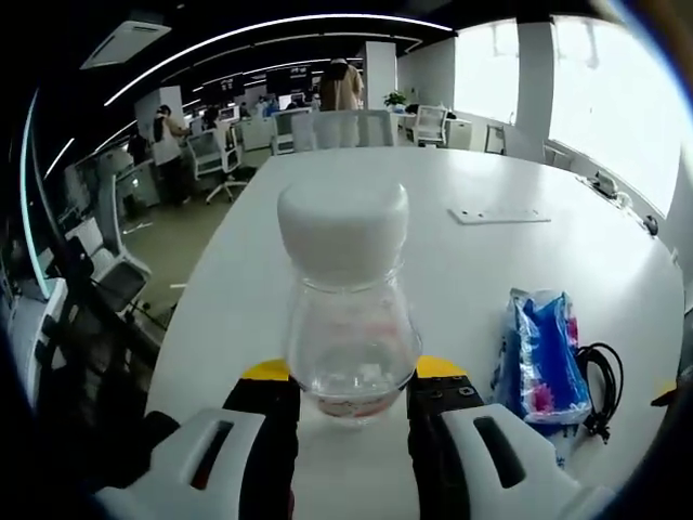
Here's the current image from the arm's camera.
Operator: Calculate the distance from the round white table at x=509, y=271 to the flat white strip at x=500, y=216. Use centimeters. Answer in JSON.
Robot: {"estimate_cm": 17.7}
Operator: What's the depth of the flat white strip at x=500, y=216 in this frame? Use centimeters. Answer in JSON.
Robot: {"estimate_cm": 38.9}
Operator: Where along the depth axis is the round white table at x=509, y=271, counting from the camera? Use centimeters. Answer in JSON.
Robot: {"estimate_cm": 26.9}
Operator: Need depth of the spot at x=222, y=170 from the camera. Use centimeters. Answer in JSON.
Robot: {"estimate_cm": 212.9}
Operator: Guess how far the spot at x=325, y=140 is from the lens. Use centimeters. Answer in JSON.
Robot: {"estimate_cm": 85.2}
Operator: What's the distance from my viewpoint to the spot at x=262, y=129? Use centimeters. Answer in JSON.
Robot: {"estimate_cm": 367.5}
